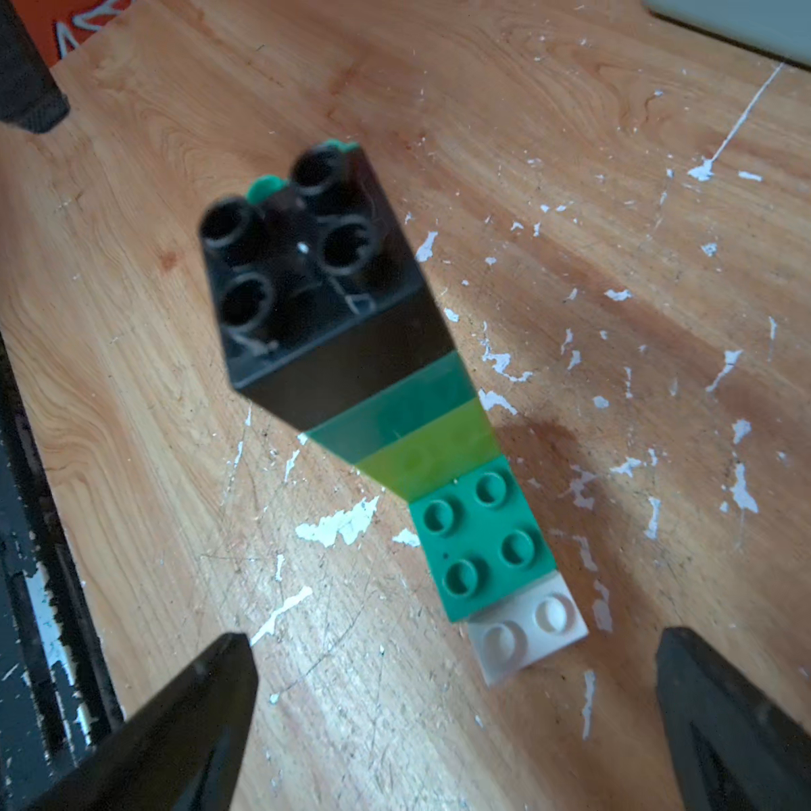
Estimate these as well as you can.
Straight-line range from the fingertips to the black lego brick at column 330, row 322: 70mm.
